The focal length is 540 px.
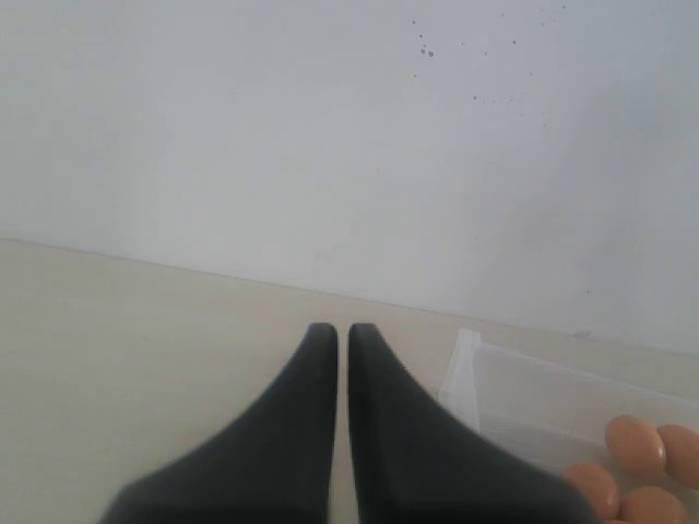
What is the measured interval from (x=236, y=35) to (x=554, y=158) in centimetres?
34.1

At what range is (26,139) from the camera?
611 millimetres

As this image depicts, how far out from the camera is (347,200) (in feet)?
1.935

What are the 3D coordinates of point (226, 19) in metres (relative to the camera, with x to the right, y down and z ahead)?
(-0.119, -0.215, 0.532)

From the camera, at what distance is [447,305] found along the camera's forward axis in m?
0.627

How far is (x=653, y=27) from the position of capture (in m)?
0.489

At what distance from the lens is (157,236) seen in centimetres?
63.9

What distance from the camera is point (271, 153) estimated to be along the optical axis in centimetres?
58.0

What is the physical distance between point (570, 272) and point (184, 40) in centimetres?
47.4

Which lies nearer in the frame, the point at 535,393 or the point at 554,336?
the point at 535,393

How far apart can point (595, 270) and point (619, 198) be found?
0.273 feet

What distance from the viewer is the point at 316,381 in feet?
0.294

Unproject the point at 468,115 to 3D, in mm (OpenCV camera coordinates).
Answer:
(120, -123, 539)

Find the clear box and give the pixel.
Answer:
(525, 392)

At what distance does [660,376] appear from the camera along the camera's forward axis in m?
0.602

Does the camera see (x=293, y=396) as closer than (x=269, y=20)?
Yes

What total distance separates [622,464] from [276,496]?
0.413 meters

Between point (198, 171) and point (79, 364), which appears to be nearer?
point (79, 364)
